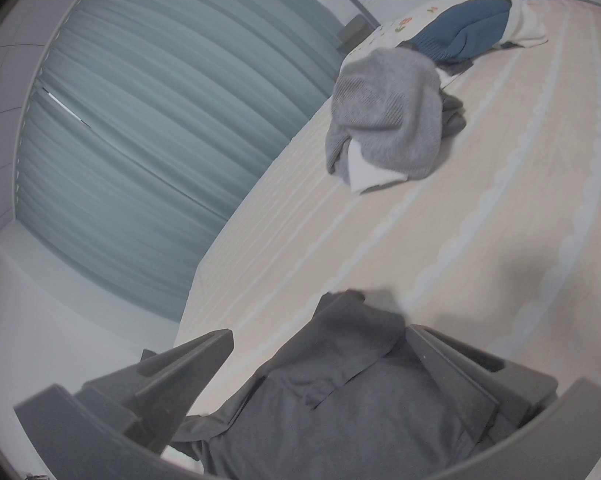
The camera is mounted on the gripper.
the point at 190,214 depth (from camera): 139.3cm.
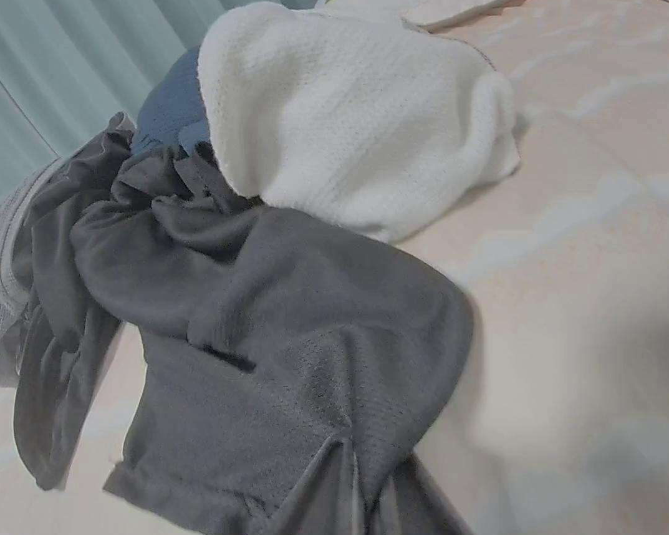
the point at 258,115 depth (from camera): 11.6cm.
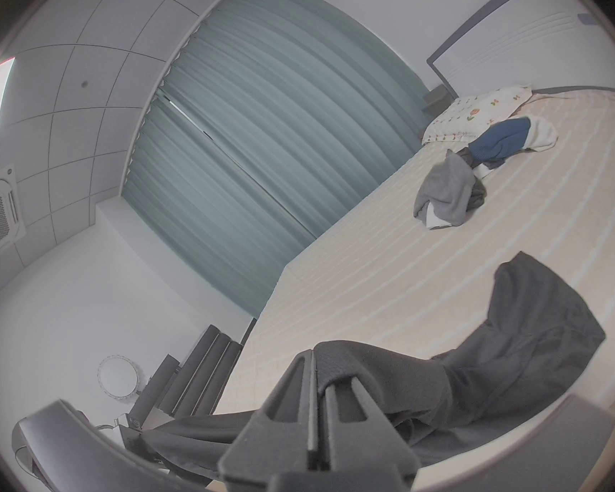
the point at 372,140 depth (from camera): 138.0cm.
